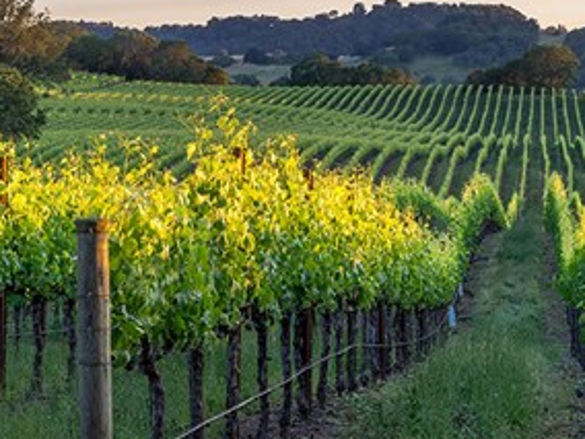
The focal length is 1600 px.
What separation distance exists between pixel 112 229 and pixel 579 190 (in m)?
60.2

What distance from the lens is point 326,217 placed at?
63.8 ft

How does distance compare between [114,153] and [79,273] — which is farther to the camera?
[114,153]

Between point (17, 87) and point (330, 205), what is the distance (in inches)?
1915

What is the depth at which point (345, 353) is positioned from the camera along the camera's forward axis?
949 inches

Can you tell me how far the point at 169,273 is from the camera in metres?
12.6

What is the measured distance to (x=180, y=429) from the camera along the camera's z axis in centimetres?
1625

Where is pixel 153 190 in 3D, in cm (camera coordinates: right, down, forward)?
(-114, -23, 1324)

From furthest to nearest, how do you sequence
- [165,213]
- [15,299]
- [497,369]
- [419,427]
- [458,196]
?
[458,196], [15,299], [497,369], [419,427], [165,213]

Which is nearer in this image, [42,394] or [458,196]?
[42,394]

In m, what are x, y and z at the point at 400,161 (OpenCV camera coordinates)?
(5.27, -2.81, 78.01)

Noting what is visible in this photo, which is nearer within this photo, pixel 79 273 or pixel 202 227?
pixel 79 273

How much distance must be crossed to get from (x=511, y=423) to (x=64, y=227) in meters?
8.07

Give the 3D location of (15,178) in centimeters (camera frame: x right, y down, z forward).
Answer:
(-390, -58, 2293)

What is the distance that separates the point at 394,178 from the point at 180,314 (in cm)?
5585

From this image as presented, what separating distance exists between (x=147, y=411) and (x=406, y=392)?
321 centimetres

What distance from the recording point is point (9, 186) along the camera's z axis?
22756 mm

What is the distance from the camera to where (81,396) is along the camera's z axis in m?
10.0

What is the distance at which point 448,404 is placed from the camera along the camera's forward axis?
17.6 meters

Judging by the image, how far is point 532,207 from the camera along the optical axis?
72320 millimetres

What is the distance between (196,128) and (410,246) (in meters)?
12.8

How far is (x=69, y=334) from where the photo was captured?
23.6m

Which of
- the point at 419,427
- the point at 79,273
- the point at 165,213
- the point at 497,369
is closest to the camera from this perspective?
the point at 79,273
